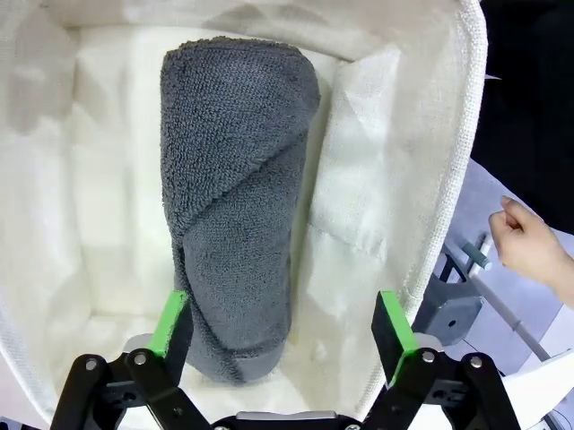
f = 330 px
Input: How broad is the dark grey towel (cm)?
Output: 6.8
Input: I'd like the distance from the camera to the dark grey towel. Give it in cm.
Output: 13.2
